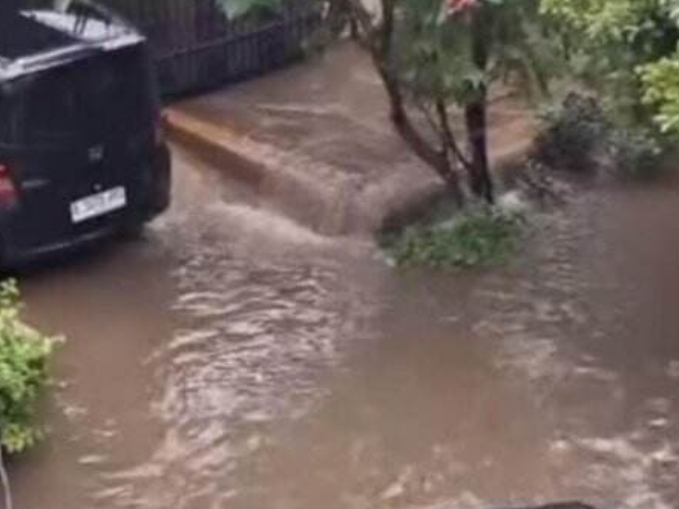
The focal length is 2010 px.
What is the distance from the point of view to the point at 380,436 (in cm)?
978

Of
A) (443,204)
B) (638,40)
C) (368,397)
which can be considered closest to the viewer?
(638,40)

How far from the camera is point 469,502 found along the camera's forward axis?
9.22 m

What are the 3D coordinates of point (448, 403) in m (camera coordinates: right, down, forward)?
(0.55, 0.75, 10.09)

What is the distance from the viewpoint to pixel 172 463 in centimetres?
953

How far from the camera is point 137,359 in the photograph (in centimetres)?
1051

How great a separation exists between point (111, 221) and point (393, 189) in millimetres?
1773

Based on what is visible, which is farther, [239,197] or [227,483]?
[239,197]

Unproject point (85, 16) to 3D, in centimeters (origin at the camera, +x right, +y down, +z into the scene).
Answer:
(-145, -135, 1148)

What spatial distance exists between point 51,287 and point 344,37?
268 cm

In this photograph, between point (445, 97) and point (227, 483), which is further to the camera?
point (445, 97)

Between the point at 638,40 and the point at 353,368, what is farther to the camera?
the point at 353,368

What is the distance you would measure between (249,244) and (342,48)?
9.42 feet

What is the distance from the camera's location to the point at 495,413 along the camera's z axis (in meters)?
10.00

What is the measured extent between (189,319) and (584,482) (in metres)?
2.59

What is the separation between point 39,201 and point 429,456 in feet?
9.19

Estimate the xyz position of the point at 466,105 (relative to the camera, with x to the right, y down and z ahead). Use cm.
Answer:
(74, -87, 1168)

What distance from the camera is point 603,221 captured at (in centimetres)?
1212

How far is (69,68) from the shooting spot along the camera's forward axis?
10935 millimetres

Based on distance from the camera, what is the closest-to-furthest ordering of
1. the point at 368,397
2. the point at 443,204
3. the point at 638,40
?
1. the point at 638,40
2. the point at 368,397
3. the point at 443,204

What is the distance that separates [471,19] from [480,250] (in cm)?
142

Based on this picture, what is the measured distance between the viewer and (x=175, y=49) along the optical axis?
13.7 m

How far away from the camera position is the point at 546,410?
393 inches
